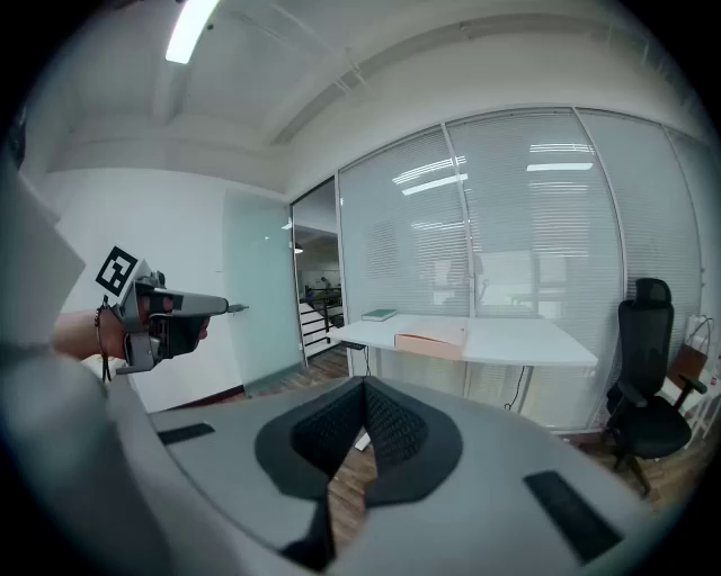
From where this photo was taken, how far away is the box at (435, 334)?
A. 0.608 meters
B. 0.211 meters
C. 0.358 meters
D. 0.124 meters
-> A.
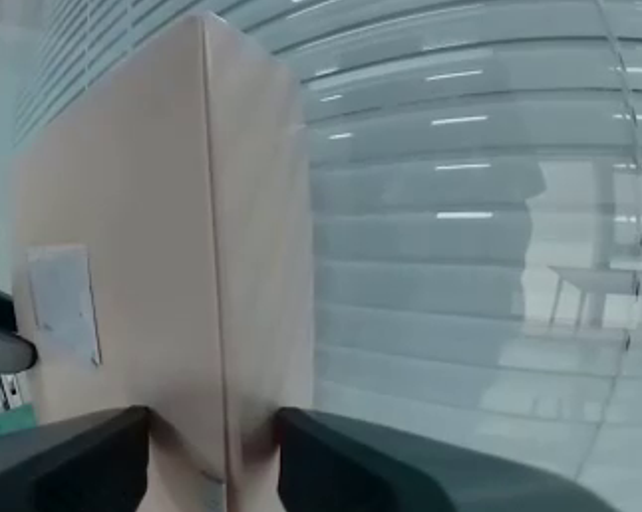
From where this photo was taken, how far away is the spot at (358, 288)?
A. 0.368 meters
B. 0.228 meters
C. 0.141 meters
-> C.
